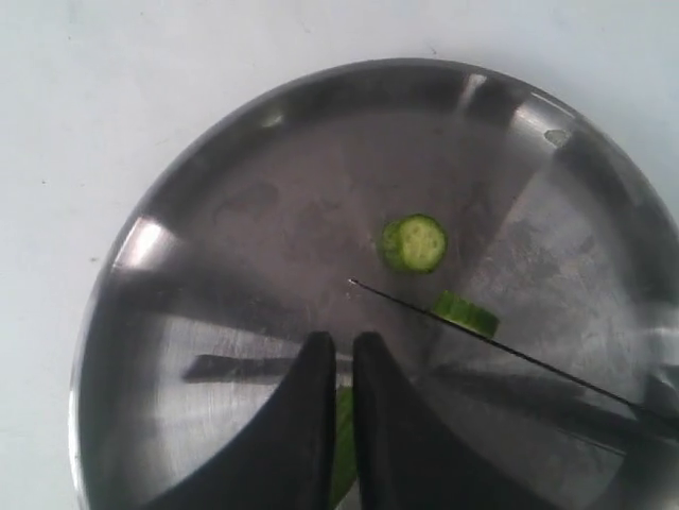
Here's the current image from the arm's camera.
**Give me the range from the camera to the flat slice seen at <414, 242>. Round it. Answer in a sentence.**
The depth of the flat slice seen at <414, 242> is 21 centimeters.

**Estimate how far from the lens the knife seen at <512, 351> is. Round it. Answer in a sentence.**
The scene depth at the knife seen at <512, 351> is 23 centimeters.

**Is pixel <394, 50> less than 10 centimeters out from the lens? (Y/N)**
N

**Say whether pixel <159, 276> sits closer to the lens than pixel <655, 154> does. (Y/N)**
Y

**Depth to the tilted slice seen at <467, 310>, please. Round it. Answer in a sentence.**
The camera is separated from the tilted slice seen at <467, 310> by 23 centimeters.

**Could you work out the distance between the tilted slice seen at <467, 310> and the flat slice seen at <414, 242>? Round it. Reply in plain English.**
Straight-line distance, the tilted slice seen at <467, 310> to the flat slice seen at <414, 242>: 4 centimeters.

